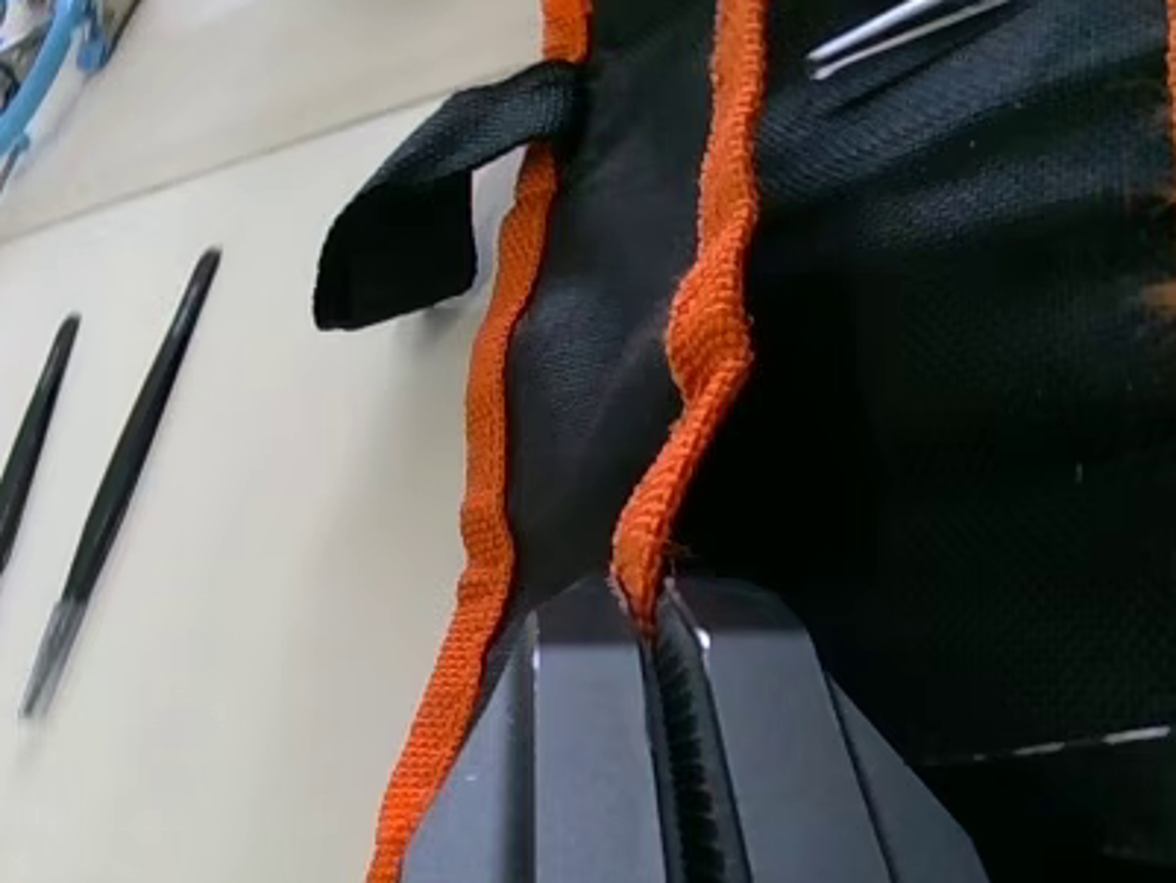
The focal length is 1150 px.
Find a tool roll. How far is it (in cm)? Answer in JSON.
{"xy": [1027, 341], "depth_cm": 9.9}
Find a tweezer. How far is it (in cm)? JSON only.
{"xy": [139, 429], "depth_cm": 25.7}
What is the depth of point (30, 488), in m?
0.292
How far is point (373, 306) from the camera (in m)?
0.186
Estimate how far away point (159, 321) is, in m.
0.281
